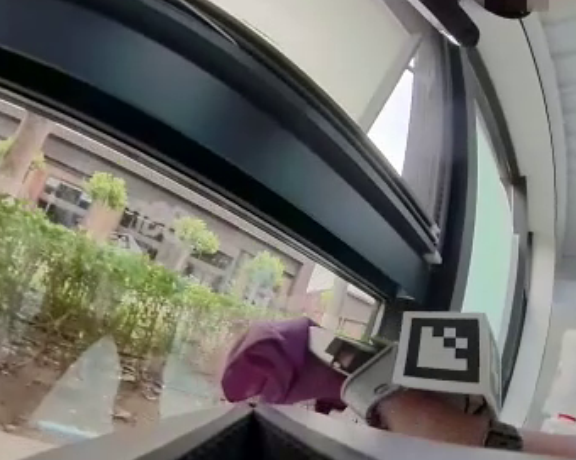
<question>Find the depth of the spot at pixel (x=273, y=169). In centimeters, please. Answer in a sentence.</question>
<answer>The spot at pixel (x=273, y=169) is at a depth of 22.2 cm.</answer>
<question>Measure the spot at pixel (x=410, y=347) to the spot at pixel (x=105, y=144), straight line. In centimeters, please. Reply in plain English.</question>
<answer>Straight-line distance, the spot at pixel (x=410, y=347) to the spot at pixel (x=105, y=144): 30.2 cm.</answer>
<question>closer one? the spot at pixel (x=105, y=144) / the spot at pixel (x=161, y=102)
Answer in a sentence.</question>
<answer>Comparing the spot at pixel (x=105, y=144) and the spot at pixel (x=161, y=102), the smaller distance from the camera belongs to the spot at pixel (x=161, y=102).</answer>
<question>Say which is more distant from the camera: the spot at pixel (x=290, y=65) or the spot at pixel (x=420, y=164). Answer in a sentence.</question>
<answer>Between the spot at pixel (x=290, y=65) and the spot at pixel (x=420, y=164), the object deeper in the scene is the spot at pixel (x=420, y=164).</answer>
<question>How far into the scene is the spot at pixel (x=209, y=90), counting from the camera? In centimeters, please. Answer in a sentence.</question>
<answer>The depth of the spot at pixel (x=209, y=90) is 18.7 cm.</answer>
